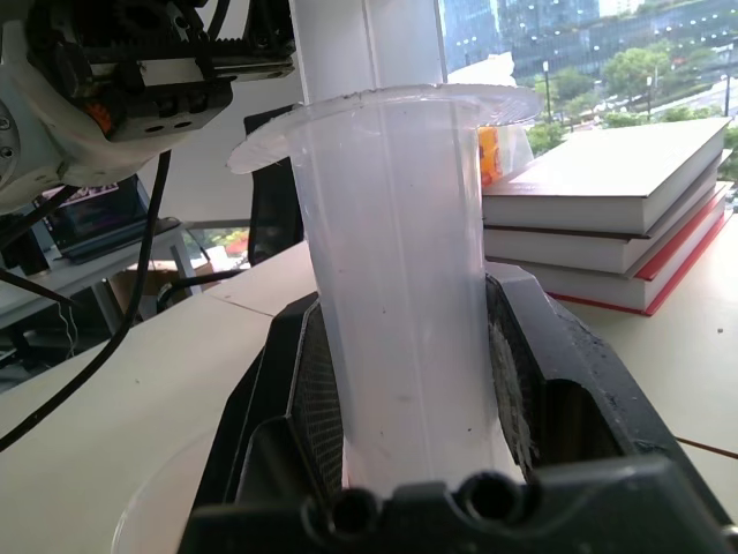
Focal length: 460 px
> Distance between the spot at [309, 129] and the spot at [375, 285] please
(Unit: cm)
Best guess: 2.9 cm.
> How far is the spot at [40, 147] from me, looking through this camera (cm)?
I'd estimate 18.1 cm.
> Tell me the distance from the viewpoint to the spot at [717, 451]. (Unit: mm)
Roughly 262 mm.
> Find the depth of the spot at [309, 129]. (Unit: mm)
Depth: 77 mm.
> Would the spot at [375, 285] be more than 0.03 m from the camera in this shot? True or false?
True.
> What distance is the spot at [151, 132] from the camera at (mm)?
About 145 mm.
